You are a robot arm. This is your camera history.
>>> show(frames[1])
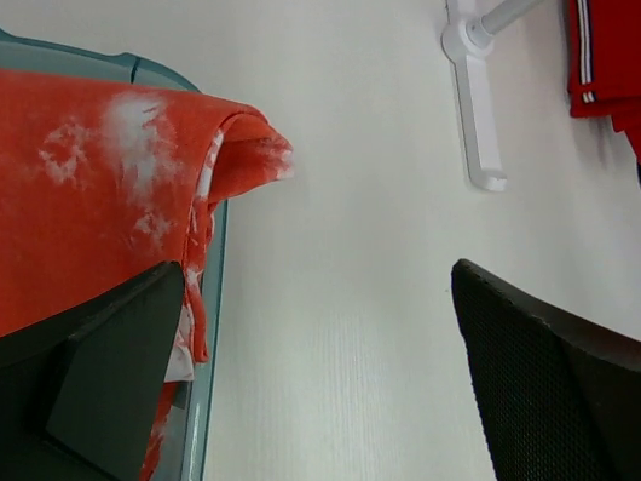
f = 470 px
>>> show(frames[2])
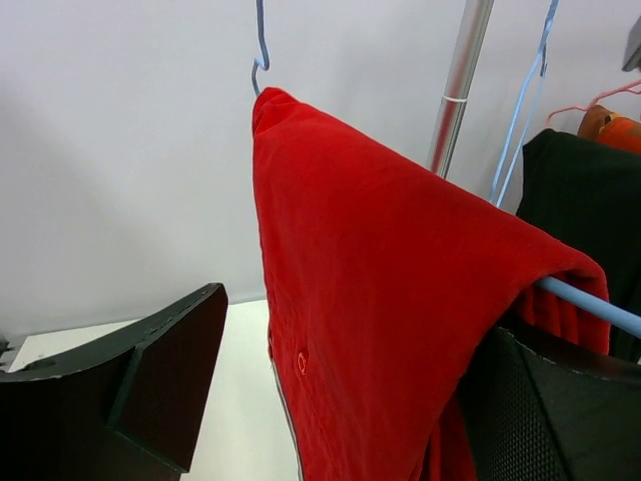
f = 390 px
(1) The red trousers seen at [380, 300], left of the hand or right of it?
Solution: Right
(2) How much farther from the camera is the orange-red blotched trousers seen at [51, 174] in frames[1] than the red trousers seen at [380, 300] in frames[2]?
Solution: 15.0 cm
